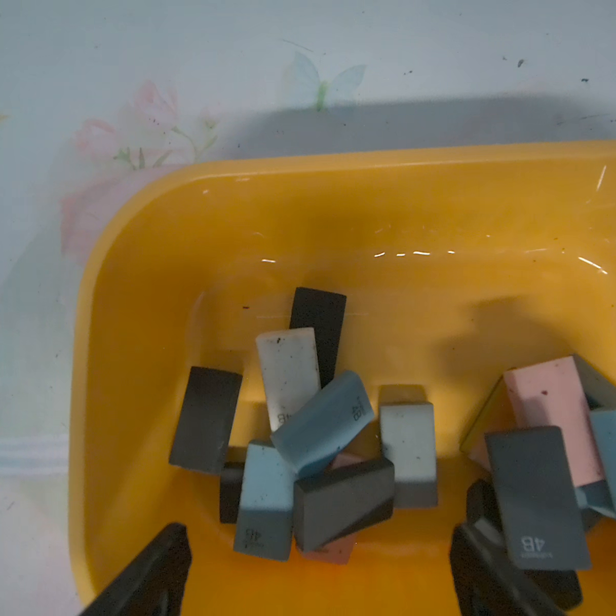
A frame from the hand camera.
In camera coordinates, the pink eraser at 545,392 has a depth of 136 mm.
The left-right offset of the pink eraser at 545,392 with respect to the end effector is 87 mm to the right.
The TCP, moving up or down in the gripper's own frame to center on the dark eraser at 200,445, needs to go 30 mm down.
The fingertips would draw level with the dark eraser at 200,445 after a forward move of 54 mm.
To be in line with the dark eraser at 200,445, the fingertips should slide 56 mm to the left.
